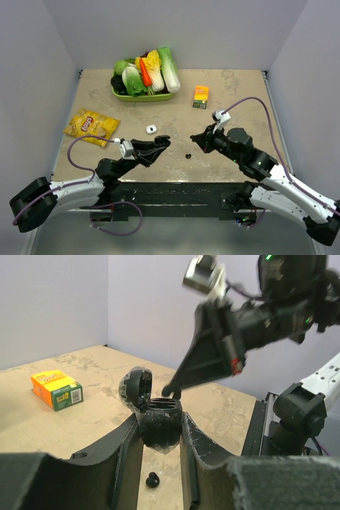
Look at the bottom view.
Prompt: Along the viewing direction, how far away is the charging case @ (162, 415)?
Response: Roughly 0.117 m.

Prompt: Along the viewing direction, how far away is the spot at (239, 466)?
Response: Roughly 0.033 m.

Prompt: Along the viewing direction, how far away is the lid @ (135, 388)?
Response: Roughly 0.111 m.

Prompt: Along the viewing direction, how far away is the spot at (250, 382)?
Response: Roughly 0.747 m.

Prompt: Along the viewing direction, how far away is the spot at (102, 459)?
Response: Roughly 0.066 m.

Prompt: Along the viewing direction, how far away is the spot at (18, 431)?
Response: Roughly 0.409 m.

